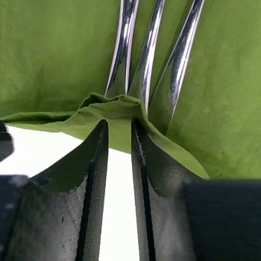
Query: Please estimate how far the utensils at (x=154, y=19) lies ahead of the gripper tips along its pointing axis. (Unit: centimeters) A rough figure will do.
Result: ~5 cm
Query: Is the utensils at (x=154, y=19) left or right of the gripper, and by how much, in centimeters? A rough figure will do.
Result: right: 2 cm
